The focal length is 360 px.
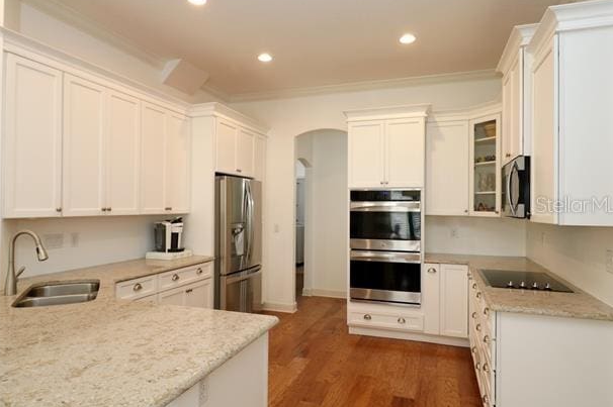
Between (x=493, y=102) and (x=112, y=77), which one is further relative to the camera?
(x=493, y=102)

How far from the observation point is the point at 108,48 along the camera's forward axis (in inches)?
131

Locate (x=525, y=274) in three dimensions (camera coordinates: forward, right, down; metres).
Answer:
(3.04, 1.83, 0.59)

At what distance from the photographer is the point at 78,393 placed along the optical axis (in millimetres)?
988

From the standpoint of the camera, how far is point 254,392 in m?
1.56

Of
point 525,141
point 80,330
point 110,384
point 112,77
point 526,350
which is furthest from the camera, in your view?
point 112,77

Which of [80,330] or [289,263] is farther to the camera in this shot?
[289,263]

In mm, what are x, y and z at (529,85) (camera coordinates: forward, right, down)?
(2382, 1459, -774)

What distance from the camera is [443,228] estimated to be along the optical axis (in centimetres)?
426

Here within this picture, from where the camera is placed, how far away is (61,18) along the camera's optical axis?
288cm

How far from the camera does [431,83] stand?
4326 millimetres

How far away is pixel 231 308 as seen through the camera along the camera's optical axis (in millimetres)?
3934

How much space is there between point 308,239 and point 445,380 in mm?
3372

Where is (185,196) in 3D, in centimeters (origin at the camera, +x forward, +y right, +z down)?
(390, -129, -7)

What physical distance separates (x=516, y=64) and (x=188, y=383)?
9.04ft

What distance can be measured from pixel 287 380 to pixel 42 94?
2.76 meters

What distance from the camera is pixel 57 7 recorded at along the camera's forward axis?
2.80 meters

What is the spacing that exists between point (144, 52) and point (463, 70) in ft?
11.1

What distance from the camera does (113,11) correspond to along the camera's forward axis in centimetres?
290

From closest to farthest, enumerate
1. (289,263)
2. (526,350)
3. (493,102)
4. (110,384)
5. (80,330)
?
(110,384)
(80,330)
(526,350)
(493,102)
(289,263)

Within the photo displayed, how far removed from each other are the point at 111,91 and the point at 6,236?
4.41 ft

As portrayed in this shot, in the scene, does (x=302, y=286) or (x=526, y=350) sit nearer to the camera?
(x=526, y=350)

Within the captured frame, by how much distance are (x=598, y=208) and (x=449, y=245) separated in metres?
2.44
